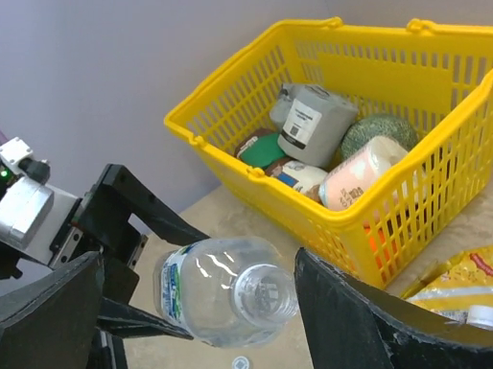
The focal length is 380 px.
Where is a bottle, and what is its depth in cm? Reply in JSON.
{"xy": [224, 290], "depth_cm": 20.6}
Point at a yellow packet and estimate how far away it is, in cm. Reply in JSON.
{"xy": [467, 282], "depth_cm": 46.7}
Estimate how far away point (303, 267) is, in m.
0.133
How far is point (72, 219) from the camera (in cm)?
30.1
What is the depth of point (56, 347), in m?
0.099
